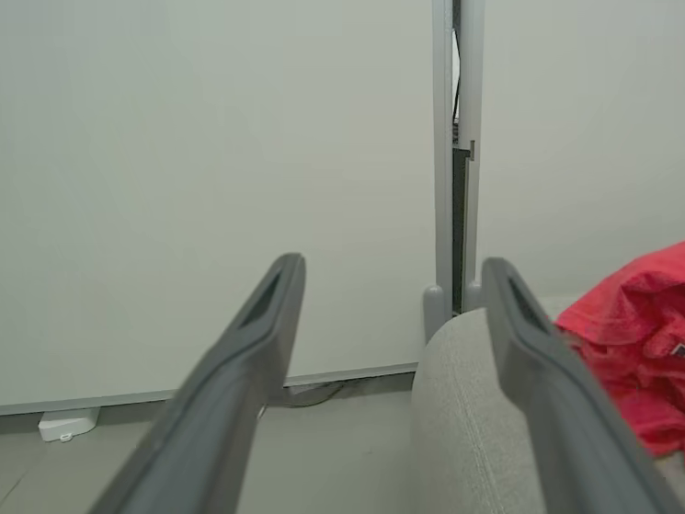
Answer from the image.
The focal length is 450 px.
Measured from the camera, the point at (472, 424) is 0.36 m away.
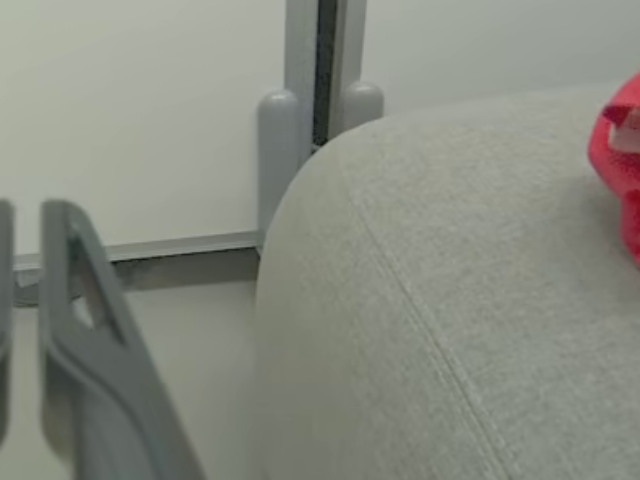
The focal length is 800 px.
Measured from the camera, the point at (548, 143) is 0.47 m away.
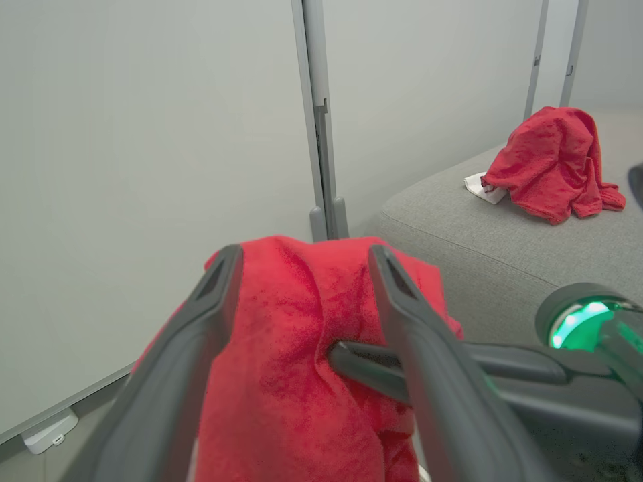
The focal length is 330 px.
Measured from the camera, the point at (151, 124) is 0.56 m away.
